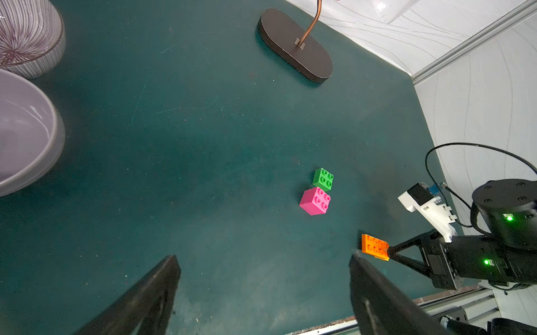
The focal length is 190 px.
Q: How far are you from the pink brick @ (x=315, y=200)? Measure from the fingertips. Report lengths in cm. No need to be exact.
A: 23 centimeters.
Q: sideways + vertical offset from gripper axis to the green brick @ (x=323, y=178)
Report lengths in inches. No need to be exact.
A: 4 inches right; 4 inches down.
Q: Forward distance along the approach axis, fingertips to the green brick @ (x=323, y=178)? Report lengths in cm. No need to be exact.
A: 24 centimeters.
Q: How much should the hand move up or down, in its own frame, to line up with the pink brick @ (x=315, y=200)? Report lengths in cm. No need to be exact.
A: 11 centimeters down.
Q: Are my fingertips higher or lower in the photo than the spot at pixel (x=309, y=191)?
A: Lower.
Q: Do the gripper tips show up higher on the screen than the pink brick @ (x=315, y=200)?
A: No.
